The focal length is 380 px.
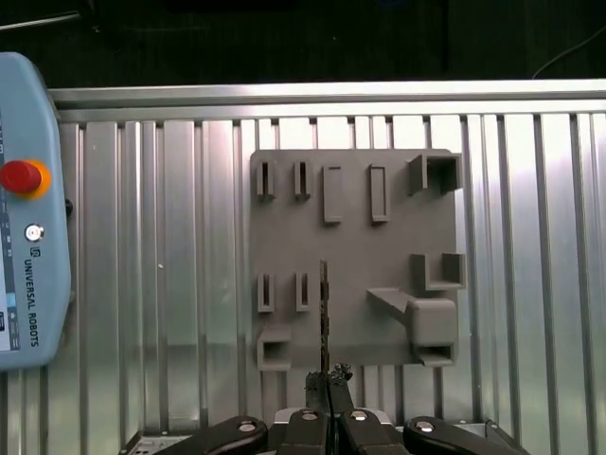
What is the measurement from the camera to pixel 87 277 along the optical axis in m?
0.375

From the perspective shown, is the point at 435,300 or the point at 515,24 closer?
the point at 435,300

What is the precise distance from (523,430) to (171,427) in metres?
0.357

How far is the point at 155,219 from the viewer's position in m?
0.379

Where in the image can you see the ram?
[324,308]

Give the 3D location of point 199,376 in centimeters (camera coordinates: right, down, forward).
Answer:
(-10.3, 14.4, 37.5)

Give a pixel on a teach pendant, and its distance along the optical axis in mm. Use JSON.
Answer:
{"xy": [28, 218], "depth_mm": 340}

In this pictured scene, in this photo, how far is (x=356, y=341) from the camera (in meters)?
0.373

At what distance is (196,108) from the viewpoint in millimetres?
384

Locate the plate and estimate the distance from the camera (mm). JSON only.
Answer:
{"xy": [355, 255], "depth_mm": 376}

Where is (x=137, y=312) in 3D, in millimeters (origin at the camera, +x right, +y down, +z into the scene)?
(-165, 80, 376)

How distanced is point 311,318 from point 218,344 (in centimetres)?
9.8

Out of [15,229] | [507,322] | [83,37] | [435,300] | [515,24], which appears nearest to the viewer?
[435,300]

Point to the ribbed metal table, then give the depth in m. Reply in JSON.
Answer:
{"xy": [151, 285], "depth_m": 0.377}

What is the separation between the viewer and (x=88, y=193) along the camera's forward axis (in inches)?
14.85

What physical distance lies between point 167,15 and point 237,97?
102.2cm

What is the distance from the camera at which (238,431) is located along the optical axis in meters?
0.102

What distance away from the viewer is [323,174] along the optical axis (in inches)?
14.53

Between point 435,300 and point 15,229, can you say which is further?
point 15,229

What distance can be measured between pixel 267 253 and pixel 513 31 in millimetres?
1321

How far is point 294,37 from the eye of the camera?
1.185 meters
